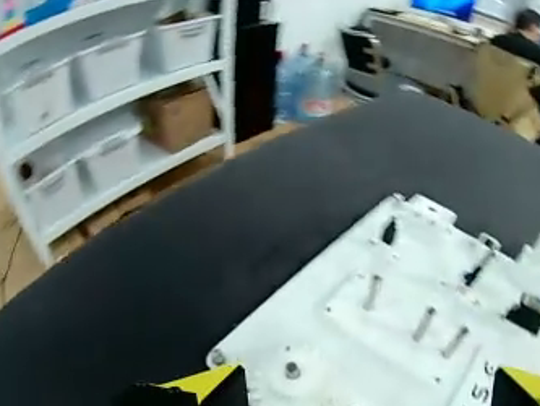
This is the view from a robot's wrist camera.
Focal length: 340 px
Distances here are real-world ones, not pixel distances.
Could you work out the distance between the spot at pixel (435, 341) and the spot at pixel (135, 75)? 56.4 inches
What distance is there between the spot at pixel (328, 218) and the spot at pixel (333, 299)? 4.9 inches
Is the spot at pixel (435, 341) more in the foreground than the spot at pixel (135, 75)? Yes
Let me check the distance from the spot at pixel (318, 263) to the spot at pixel (454, 18). 122.3 inches
